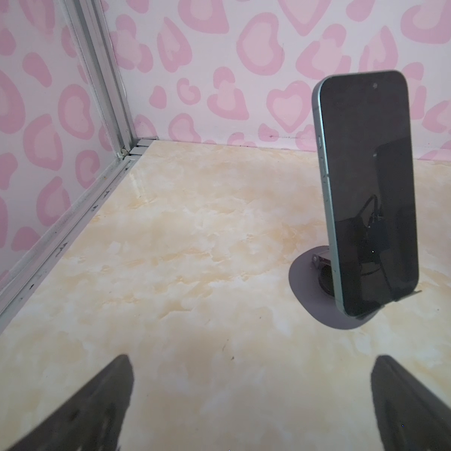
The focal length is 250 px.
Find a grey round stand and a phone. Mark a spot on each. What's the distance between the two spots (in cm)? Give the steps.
Grey round stand: pixel (319, 304), depth ≈ 22.6 cm
Phone: pixel (362, 121), depth ≈ 15.7 cm
Difference across the image ≈ 12.8 cm
Depth difference = 22.6 − 15.7 = 6.9 cm
Straight-line distance = √(difference across the image² + depth difference²) = √(12.8² + 6.9²) = 14.5 cm
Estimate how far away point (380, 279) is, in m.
0.177
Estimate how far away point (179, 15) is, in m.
0.355
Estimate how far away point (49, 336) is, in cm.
20.1
